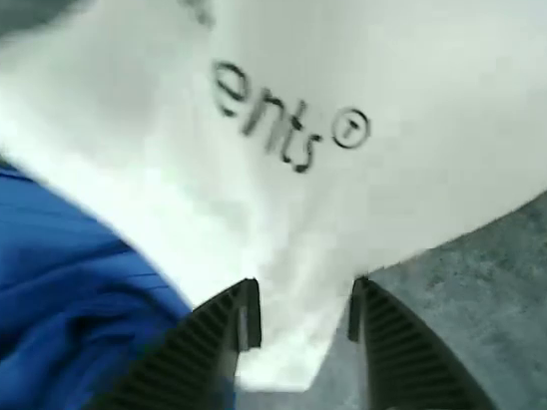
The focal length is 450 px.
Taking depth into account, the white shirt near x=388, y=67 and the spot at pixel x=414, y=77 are 0.9 centimeters apart.
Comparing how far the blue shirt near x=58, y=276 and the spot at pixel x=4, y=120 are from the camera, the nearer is the spot at pixel x=4, y=120.
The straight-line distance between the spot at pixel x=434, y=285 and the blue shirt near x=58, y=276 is 14.7 centimeters.
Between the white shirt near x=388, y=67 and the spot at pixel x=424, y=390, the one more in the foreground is the spot at pixel x=424, y=390.
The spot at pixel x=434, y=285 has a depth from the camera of 18.6 centimeters.
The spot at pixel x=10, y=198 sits 15.4 centimeters from the camera.
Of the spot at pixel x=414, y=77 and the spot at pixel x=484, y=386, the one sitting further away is the spot at pixel x=484, y=386.
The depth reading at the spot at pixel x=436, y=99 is 14.9 centimeters.
